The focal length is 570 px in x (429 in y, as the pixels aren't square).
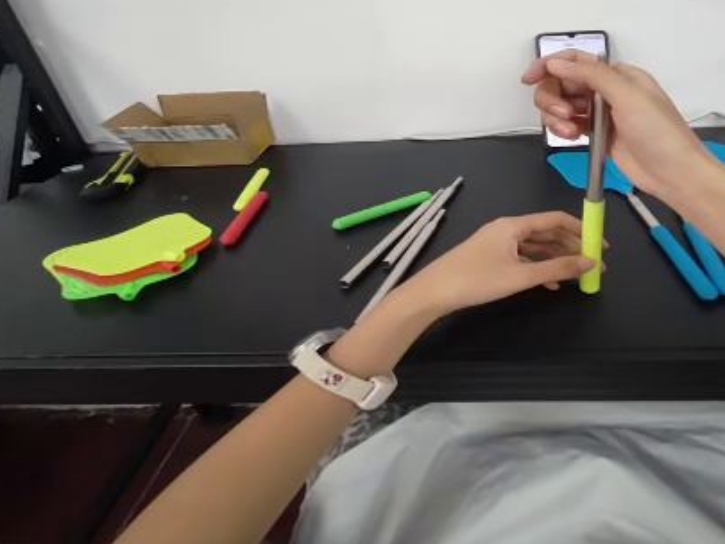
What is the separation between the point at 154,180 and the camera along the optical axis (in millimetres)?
686

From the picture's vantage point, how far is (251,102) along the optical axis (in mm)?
661

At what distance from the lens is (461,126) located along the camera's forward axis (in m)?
0.652

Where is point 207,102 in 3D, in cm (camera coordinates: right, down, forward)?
(-18.8, -26.4, 67.5)

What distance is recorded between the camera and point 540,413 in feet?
1.731

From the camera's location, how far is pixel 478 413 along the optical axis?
53.8 centimetres

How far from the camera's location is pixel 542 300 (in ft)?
1.362

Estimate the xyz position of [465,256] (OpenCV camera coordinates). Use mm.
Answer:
(58, -12, 335)

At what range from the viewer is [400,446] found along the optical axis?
50.5 cm

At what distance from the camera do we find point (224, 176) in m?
0.656

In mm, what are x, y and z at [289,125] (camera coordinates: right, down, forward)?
(-95, -239, 705)

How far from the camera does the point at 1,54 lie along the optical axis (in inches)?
26.34
